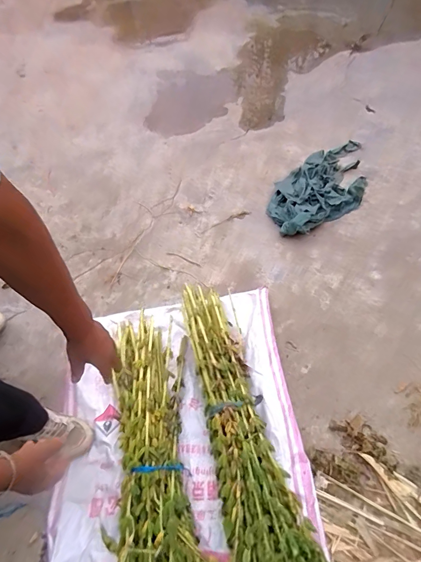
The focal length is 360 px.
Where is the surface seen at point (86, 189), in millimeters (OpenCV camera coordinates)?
(-544, -399, 1589)

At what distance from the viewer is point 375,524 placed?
2.605ft

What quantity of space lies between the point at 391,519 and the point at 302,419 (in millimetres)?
269

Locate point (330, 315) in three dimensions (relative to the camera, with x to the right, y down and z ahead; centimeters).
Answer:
(36.0, 10.5, 109.2)

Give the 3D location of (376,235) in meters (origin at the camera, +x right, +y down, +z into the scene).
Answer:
(0.568, -0.156, 1.238)

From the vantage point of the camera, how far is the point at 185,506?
78.5cm

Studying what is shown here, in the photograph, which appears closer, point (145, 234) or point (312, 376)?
point (312, 376)

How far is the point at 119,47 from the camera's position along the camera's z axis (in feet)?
7.50

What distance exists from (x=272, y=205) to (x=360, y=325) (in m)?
0.53

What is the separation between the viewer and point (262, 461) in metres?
0.77

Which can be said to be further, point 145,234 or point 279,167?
point 279,167

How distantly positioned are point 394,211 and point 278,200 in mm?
408

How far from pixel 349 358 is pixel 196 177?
87.2cm

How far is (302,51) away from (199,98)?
0.92 meters

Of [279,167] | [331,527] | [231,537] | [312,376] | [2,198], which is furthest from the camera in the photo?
[279,167]

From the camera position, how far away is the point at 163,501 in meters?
0.76

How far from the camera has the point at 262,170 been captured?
1457mm

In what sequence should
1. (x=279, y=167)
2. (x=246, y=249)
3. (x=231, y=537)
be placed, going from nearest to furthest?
1. (x=231, y=537)
2. (x=246, y=249)
3. (x=279, y=167)

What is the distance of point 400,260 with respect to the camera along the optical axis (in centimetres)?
117.5

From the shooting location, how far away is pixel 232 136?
1.56 m

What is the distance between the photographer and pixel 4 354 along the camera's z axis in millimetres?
1103

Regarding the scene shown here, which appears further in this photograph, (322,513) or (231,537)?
(322,513)

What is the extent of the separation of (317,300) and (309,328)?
9.7 cm
